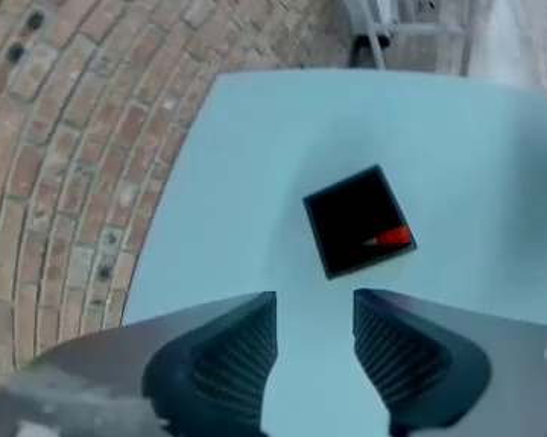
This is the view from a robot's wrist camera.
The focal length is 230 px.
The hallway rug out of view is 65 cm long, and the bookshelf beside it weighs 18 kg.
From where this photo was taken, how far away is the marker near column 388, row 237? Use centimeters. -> 26.3cm
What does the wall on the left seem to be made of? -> Brick
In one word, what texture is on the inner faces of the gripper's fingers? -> Ridged
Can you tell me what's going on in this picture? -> A gripper with two dark fingers hovers over a pale blue surface holding a black square tray with a small red-ended object in it, beside a brick area.
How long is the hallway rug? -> The hallway rug is 65 cm long.
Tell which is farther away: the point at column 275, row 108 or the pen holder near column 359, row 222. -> The point at column 275, row 108
